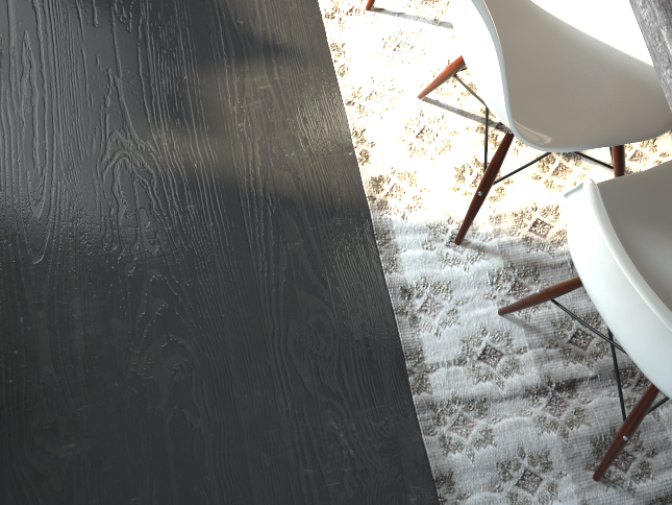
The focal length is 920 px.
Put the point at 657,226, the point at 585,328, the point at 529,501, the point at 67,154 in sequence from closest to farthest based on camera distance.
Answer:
the point at 657,226 < the point at 529,501 < the point at 585,328 < the point at 67,154

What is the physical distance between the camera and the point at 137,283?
199 cm

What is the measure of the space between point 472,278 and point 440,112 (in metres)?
0.43

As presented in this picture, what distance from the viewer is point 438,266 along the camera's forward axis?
2.02 m

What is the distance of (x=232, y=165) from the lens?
6.94 ft

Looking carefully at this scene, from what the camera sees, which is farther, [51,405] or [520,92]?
[51,405]

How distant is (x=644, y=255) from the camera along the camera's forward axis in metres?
1.61

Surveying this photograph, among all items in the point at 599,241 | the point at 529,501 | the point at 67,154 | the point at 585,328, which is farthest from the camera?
the point at 67,154

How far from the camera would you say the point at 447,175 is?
2114mm

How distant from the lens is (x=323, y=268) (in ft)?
6.62

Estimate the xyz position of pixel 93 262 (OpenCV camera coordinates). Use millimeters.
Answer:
(-517, 20, 2010)

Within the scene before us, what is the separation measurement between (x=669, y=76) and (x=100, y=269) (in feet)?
4.05

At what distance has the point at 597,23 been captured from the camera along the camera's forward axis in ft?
5.92

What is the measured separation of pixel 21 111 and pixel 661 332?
5.05ft

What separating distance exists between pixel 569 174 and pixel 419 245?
404 mm

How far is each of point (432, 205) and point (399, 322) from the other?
11.6 inches

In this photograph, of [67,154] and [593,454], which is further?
[67,154]

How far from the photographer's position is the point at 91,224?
2046 mm

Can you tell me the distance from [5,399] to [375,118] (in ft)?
3.30

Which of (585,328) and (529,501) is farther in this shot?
(585,328)

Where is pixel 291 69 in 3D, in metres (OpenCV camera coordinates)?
(-0.11, -0.44, 2.23)

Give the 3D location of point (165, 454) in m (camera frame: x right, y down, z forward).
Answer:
(-0.33, 0.40, 1.85)

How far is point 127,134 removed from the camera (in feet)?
7.02
